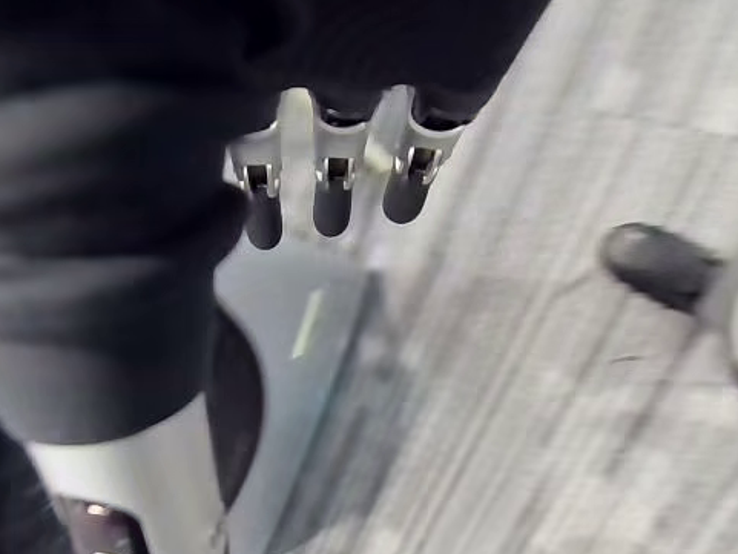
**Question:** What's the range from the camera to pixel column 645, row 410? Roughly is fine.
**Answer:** around 542 mm

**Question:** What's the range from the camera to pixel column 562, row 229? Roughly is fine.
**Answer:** around 597 mm

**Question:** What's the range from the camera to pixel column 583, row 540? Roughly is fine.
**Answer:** around 550 mm

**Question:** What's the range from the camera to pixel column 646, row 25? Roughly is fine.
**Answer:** around 587 mm

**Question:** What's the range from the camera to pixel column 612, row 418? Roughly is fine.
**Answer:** around 553 mm

